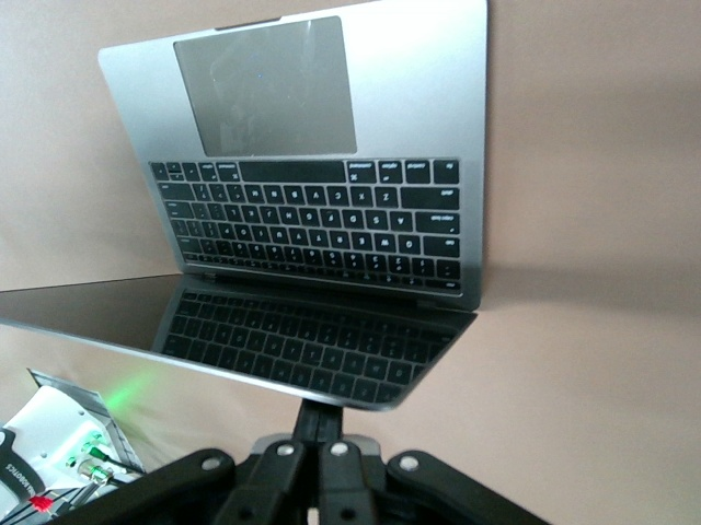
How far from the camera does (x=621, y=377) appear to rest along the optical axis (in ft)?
1.02

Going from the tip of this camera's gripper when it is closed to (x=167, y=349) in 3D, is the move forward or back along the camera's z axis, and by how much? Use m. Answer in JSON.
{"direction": "forward", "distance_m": 0.032}

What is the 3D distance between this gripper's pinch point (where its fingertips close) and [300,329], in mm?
82

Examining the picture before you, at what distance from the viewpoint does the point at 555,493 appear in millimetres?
399

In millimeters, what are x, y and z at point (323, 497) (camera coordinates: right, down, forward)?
(-6, 51, 92)

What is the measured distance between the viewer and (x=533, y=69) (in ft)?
0.77

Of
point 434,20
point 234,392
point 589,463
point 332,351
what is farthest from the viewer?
point 234,392

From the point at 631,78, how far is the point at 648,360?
0.19 m

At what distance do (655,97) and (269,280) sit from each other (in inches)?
12.14

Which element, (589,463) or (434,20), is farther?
(589,463)

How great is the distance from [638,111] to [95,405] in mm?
858

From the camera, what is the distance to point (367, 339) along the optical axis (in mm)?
230

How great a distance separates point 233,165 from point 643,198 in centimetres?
28.4

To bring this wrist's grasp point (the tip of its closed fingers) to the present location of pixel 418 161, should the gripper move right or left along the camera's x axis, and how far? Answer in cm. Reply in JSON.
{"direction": "right", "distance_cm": 5.4}

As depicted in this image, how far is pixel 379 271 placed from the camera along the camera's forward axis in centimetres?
33.7

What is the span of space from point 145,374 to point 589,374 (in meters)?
0.56

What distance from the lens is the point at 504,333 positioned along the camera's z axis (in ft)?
1.08

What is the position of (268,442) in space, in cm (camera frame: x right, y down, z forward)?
(-2.5, 5.4, 12.7)

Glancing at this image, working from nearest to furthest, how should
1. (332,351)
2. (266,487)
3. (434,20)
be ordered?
(266,487) < (332,351) < (434,20)

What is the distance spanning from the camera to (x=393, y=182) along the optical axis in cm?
29.3

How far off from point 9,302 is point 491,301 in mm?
326

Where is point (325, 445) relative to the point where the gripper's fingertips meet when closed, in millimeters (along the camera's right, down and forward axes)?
(3, -8, -43)

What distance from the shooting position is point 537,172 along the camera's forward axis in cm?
26.1

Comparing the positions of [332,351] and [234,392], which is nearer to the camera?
[332,351]

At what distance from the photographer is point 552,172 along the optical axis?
25.8 centimetres

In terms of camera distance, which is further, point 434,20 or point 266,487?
point 434,20

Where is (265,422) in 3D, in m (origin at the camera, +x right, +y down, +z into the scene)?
(-0.111, 0.202, 0.537)
